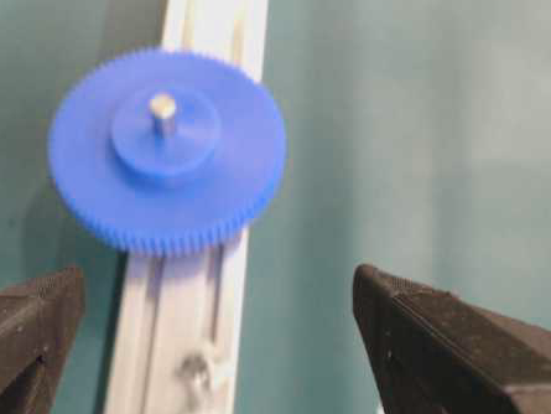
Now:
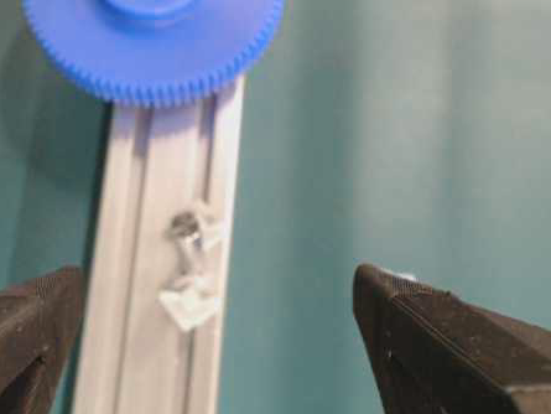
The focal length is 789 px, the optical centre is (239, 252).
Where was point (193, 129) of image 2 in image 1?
[202, 276]
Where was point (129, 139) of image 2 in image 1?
[142, 283]
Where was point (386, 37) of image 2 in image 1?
[379, 191]
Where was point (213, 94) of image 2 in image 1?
[220, 244]
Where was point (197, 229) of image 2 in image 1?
[205, 370]
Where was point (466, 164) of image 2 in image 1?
hidden
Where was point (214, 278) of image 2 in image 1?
out of view
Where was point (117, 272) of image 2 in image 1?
[128, 410]
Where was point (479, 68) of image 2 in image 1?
[466, 219]
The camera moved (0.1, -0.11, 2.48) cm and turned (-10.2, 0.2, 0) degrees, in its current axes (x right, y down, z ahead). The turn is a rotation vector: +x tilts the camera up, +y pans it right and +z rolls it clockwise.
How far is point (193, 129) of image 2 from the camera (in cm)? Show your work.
In image 1: (202, 276)
Lens distortion: small
With the camera's turn undone = (202, 276) rotated by (10.2, -0.2, 0) degrees = (199, 135)
Parallax in x = 199 - 193 = 6 px, too small to triangulate
Depth by eye ≈ 37.1 cm
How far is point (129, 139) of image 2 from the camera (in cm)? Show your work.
In image 1: (142, 283)
Lens distortion: small
With the camera's turn undone = (142, 283) rotated by (10.2, -0.2, 0) degrees = (138, 142)
Parallax in x = 138 - 129 = 9 px, too small to triangulate
Depth by eye ≈ 36.7 cm
